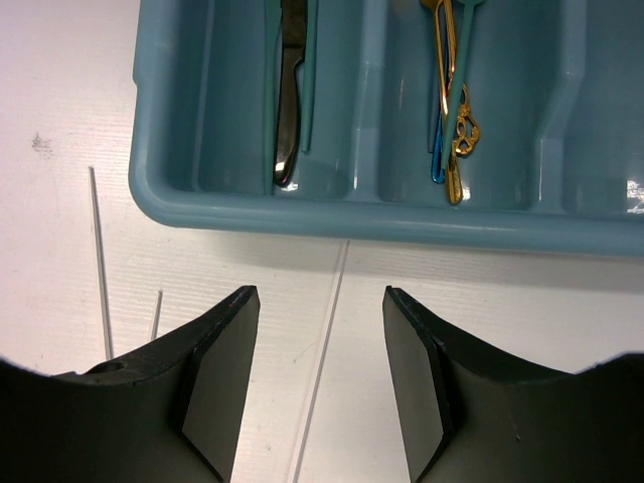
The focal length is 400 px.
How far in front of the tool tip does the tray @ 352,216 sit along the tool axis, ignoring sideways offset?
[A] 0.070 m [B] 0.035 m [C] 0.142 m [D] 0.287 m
[A] 0.070 m
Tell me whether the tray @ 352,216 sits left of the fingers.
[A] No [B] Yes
[A] No
